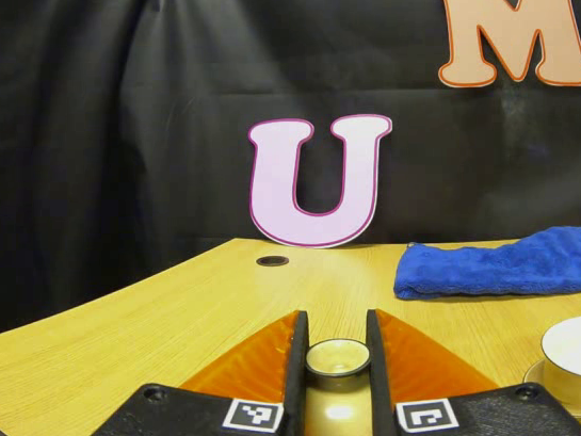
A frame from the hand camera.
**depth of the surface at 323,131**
about 70.2 centimetres

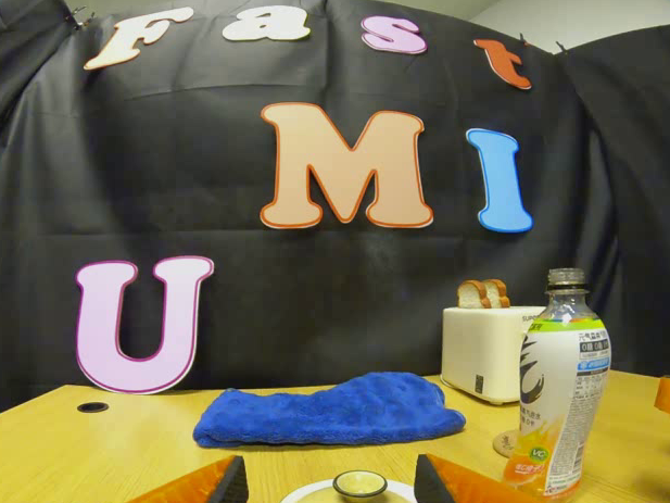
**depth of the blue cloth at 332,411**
about 39.4 centimetres

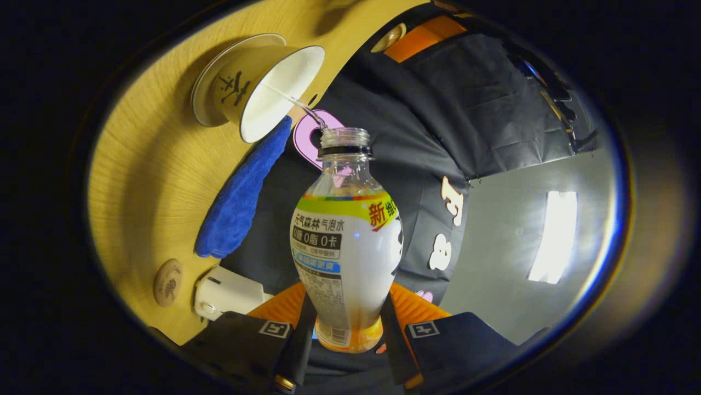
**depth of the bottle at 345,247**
about 7.5 centimetres

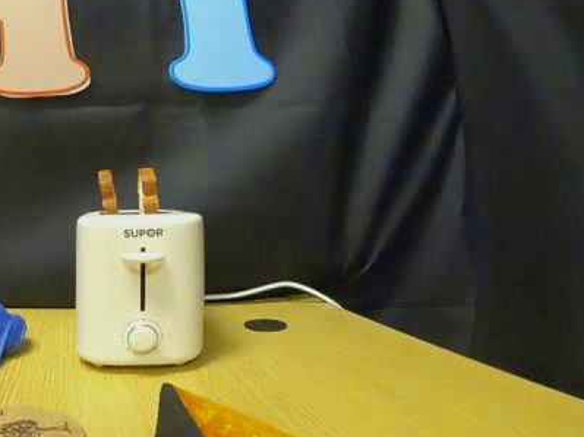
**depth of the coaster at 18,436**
about 27.3 centimetres

